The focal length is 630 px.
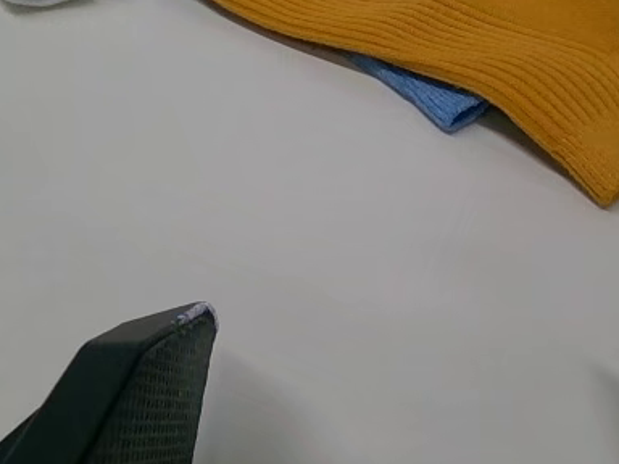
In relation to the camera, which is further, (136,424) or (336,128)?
(336,128)

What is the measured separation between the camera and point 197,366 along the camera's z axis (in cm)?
9.8

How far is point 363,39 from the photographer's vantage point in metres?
0.188

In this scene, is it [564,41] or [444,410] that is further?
[564,41]

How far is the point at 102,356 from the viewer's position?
0.076 meters

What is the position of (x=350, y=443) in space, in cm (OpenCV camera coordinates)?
(0.7, 3.7, 10.8)

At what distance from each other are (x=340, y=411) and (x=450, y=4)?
13.5 centimetres

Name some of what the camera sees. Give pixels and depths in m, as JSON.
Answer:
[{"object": "mustard-orange sock", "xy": [506, 20], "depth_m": 0.189}, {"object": "light blue sock", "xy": [410, 92], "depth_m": 0.180}]

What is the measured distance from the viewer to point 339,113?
0.178 m

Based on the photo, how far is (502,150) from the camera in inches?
6.60

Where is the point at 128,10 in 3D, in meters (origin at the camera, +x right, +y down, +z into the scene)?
(-0.058, -0.071, 0.214)

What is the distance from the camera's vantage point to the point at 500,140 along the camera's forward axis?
17.1 centimetres

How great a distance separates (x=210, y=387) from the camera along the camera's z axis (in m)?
0.115

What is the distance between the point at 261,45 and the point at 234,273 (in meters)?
0.095

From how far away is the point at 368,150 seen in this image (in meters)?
0.167

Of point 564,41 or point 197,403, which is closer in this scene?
point 197,403

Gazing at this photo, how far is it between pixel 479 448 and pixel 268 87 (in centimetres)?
11.9

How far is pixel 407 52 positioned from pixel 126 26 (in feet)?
0.293
